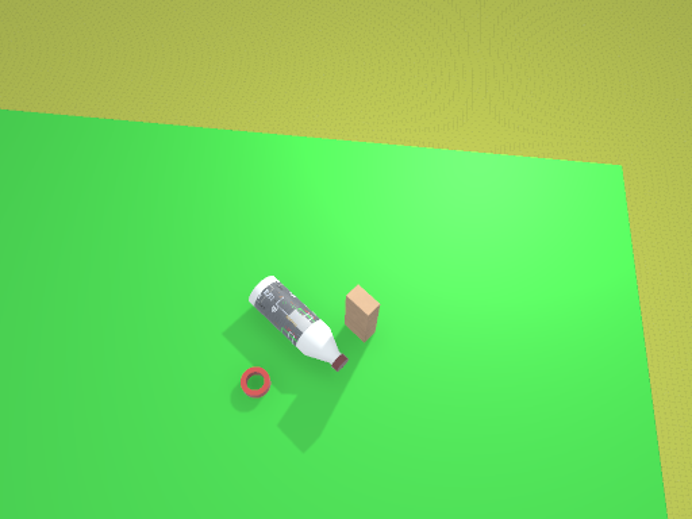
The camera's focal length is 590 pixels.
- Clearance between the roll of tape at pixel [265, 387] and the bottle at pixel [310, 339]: 66 millimeters
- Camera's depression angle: 64 deg
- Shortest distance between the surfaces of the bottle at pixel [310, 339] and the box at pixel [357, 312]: 33 millimeters
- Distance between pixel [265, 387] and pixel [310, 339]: 112 millimeters
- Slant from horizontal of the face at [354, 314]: 89 deg
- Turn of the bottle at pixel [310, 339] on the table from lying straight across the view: 44 deg
